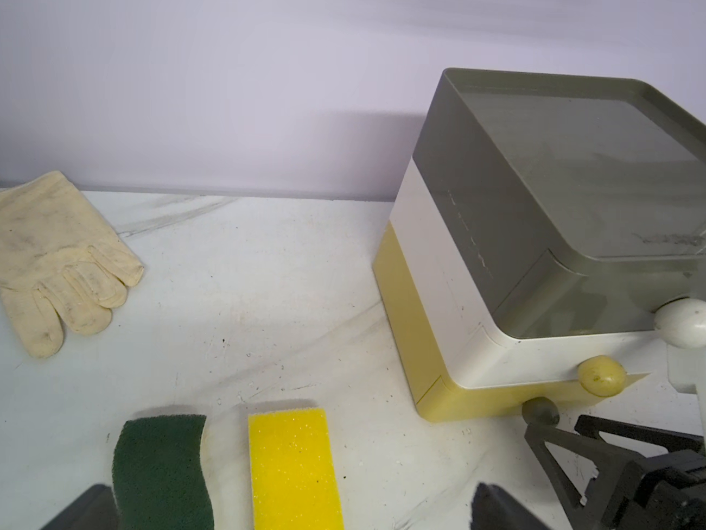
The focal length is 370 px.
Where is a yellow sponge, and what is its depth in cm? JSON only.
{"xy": [298, 516], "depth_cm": 28.0}
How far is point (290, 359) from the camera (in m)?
0.378
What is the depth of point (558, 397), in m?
0.335
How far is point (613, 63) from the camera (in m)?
0.452
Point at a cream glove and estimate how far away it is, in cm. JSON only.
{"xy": [44, 247], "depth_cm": 41.6}
